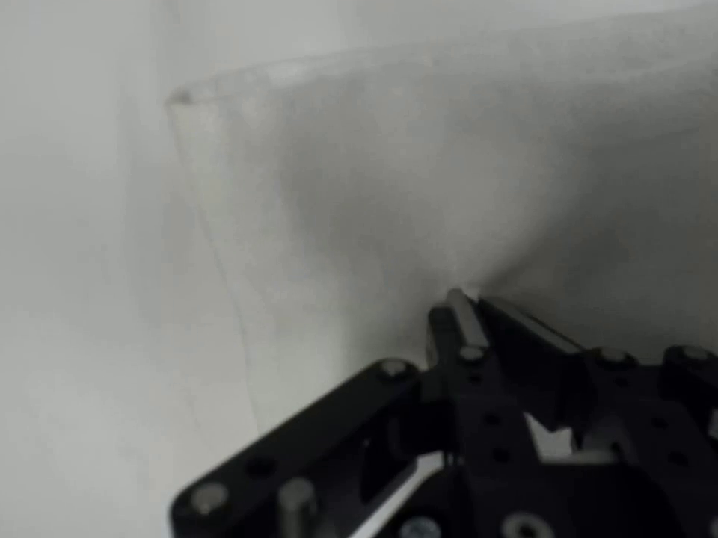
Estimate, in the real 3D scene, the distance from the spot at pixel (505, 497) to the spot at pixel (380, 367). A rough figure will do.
2 inches
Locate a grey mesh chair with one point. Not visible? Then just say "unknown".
unknown
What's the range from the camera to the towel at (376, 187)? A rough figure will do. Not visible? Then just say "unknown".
7 inches
